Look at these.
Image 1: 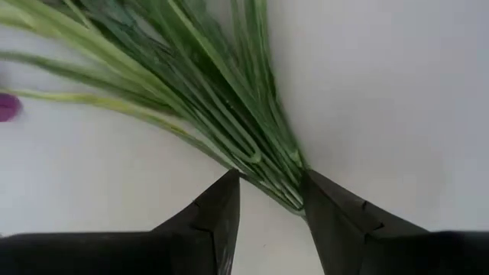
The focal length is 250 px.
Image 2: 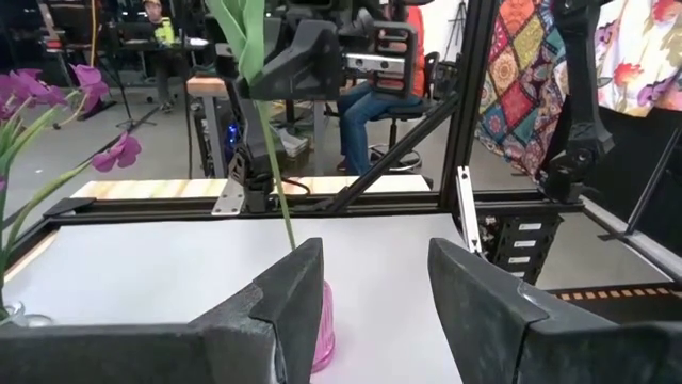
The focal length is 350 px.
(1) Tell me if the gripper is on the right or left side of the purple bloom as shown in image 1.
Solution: Right.
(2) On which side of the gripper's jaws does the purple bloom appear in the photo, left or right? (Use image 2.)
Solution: Left.
